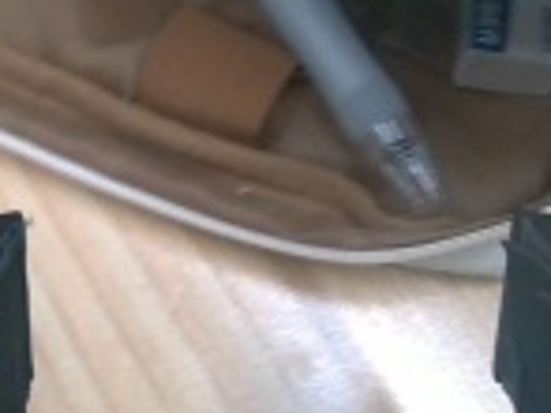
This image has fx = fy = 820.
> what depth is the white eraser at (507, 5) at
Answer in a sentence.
The white eraser at (507, 5) lies at roughly 156 mm from the camera.
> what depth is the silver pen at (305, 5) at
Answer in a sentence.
The silver pen at (305, 5) lies at roughly 154 mm from the camera.
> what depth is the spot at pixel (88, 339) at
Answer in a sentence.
The spot at pixel (88, 339) lies at roughly 143 mm from the camera.
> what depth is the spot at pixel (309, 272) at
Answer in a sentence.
The spot at pixel (309, 272) lies at roughly 151 mm from the camera.
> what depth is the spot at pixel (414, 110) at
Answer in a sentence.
The spot at pixel (414, 110) lies at roughly 159 mm from the camera.
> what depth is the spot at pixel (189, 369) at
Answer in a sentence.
The spot at pixel (189, 369) lies at roughly 142 mm from the camera.
